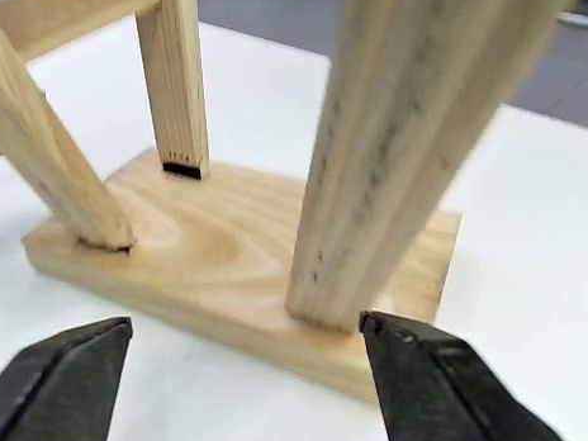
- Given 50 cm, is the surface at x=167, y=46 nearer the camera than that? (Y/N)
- Y
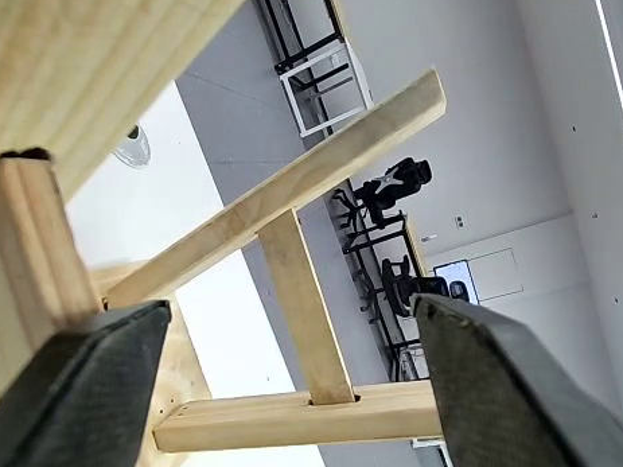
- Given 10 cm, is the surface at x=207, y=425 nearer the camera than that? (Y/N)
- N
